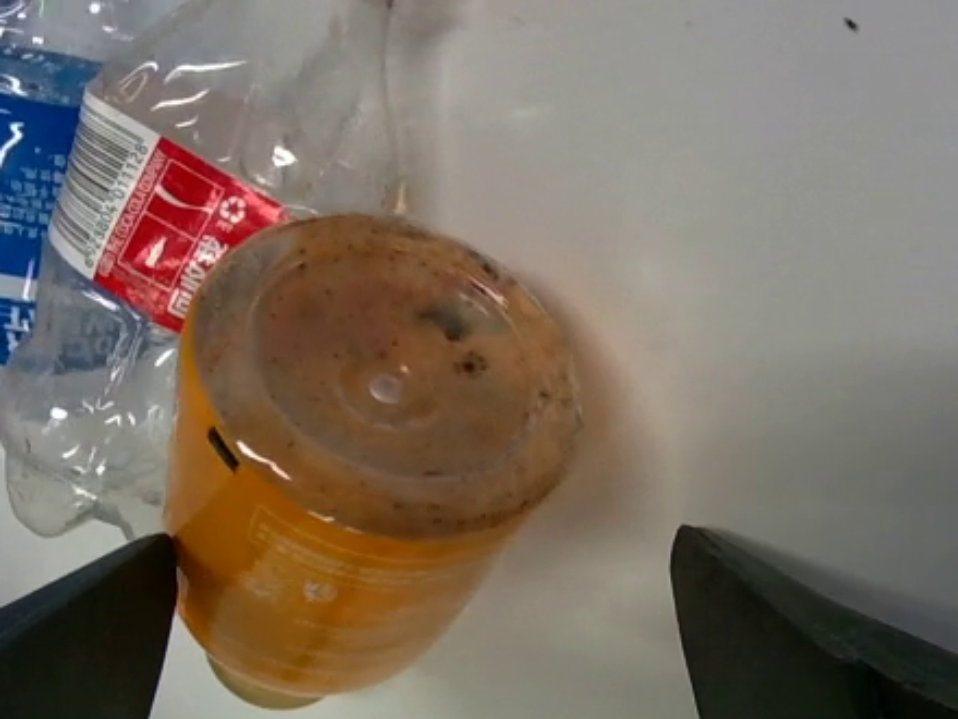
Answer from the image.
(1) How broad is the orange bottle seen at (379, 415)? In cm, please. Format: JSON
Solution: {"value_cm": 5.8}
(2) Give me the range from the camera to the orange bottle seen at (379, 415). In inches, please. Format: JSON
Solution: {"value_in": 5.0}
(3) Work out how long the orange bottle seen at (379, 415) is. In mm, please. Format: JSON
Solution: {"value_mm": 83}
